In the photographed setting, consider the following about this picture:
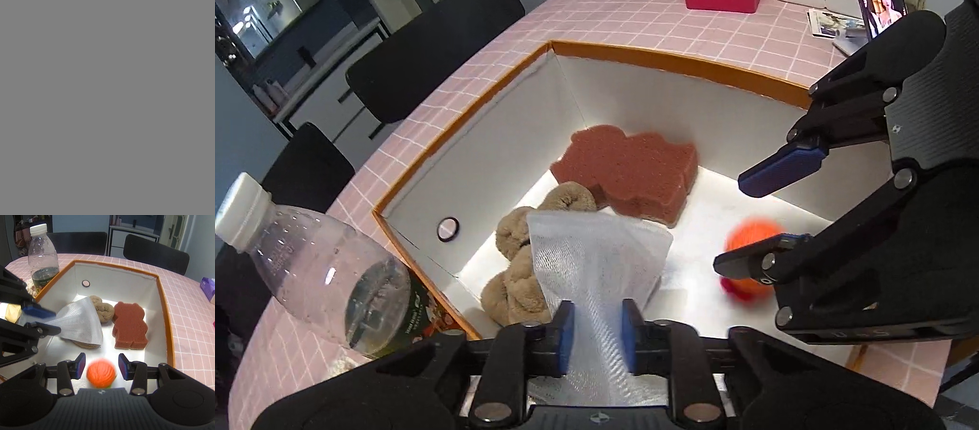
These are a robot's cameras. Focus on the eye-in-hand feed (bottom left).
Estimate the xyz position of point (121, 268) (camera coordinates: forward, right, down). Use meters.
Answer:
(0.276, 0.034, -0.128)

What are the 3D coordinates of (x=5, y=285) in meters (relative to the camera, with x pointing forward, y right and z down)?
(0.103, -0.118, -0.045)

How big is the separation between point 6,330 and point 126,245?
765mm

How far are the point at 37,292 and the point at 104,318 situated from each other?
0.521 ft

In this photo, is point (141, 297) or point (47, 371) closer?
point (47, 371)

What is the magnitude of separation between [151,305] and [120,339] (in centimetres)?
11.8

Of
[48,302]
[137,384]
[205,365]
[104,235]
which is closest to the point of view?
[137,384]

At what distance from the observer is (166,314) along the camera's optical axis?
18.3 cm

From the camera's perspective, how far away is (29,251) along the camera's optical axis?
0.174 metres

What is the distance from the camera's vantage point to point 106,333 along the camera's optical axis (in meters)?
0.283

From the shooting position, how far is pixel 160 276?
523 mm

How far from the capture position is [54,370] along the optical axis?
86 millimetres

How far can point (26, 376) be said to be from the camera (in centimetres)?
6.4

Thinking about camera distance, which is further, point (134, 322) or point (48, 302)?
point (134, 322)

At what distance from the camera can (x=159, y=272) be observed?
55.1cm

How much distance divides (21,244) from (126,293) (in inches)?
118.01

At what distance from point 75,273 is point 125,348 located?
9.00 inches

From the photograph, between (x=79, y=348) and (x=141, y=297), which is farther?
(x=141, y=297)

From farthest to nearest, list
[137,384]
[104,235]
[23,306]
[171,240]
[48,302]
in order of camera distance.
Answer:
[171,240] → [104,235] → [48,302] → [23,306] → [137,384]

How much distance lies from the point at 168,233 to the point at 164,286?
1.614 m

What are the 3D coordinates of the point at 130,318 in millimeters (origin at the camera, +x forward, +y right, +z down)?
(277, 52, -9)

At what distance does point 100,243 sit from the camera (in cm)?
61.9

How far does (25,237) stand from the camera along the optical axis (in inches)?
72.20
